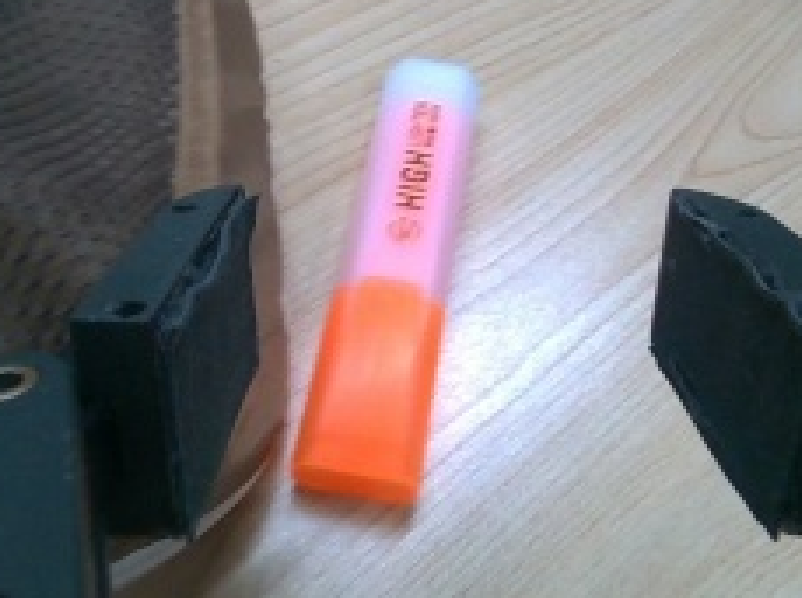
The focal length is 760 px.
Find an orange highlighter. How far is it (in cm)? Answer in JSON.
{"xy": [365, 421], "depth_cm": 14.1}
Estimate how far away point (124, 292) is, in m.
0.08
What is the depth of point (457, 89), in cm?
20.0
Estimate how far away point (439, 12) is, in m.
0.25
